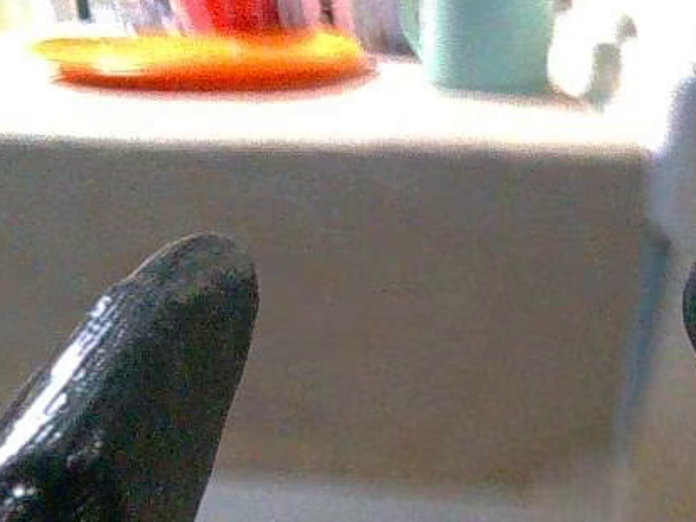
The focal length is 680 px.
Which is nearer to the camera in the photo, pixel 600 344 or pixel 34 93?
pixel 600 344

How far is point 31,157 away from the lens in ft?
1.06

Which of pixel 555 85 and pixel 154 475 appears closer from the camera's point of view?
pixel 154 475

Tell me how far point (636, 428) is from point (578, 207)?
0.13 metres

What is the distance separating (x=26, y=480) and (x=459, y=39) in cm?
37.0

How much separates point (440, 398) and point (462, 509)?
86 mm

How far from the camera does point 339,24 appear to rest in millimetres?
590

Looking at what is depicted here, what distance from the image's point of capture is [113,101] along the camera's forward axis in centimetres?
38.0

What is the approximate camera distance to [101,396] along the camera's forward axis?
0.214ft

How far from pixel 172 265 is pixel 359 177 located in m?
0.22

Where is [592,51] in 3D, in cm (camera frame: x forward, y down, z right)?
(39.8, -12.9, 15.1)

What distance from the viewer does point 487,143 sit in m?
0.29

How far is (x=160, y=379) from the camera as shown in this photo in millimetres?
72

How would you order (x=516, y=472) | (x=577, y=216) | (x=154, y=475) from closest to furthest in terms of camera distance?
1. (x=154, y=475)
2. (x=577, y=216)
3. (x=516, y=472)

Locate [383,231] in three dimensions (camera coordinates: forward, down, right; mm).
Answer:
(313, -14, 17)

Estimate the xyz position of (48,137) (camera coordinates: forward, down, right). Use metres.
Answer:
(0.322, -0.057, -0.135)

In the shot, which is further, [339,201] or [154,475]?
[339,201]

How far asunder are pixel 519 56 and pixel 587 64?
46mm

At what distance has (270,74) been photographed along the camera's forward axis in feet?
1.34

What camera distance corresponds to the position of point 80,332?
73 millimetres

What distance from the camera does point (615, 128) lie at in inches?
11.69

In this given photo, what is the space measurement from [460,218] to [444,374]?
86 millimetres

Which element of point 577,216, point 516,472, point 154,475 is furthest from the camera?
point 516,472
